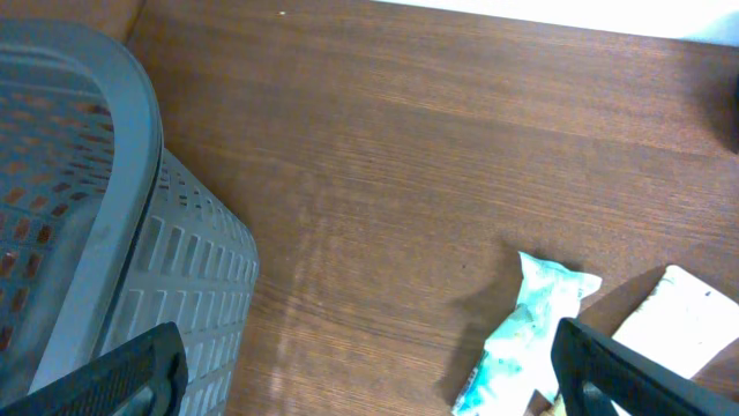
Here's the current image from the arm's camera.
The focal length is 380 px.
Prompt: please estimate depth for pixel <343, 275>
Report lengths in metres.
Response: Approximately 0.415 metres.

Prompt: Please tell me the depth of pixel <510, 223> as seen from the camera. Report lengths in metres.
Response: Approximately 0.416 metres.

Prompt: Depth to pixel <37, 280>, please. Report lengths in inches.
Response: Approximately 15.3 inches.

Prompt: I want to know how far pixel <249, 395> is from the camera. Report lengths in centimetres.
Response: Approximately 39.0 centimetres.

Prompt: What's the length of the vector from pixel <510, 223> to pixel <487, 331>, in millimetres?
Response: Approximately 119 millimetres.

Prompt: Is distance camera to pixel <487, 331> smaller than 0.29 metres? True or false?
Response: False.

